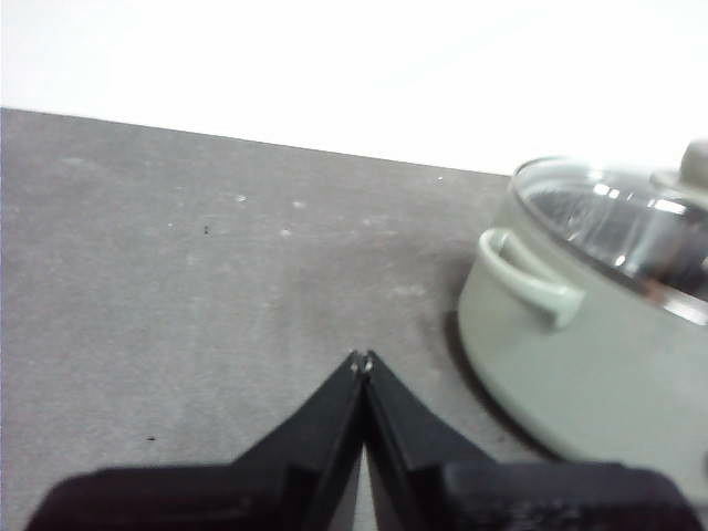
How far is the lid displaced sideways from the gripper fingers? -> 23.5 cm right
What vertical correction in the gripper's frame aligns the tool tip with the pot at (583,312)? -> 4.8 cm down
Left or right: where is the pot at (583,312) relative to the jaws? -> right
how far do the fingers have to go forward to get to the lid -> approx. 30.5 cm
